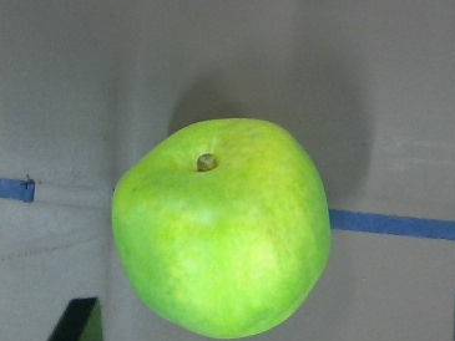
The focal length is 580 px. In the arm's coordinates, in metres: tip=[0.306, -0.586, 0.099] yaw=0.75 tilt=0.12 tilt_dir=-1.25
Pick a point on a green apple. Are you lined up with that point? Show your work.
Green apple: pixel (222, 235)
Going straight down, the gripper lands at: (271, 235)
Error right in the image ≈ -0.017 m
Error up in the image ≈ 0.001 m
Image right, in the arm's axes = (cos(yaw), sin(yaw)) = (cos(0.75), sin(0.75)) = (0.732, 0.682)
Image up, in the arm's axes = (-sin(yaw), cos(yaw)) = (-0.682, 0.732)
Move = error right * image right + error up * image up = -0.017 * (0.732, 0.682) + 0.001 * (-0.682, 0.732) = (-0.013, -0.011) m
New position = tip + move = (0.306, -0.586) + (-0.013, -0.011) = (0.293, -0.597) m
Length of the move = sqrt((-0.013)^2 + (-0.011)^2) = 0.017 m
Lined up (within 0.02 m)? 0.017 < 0.02, so yes
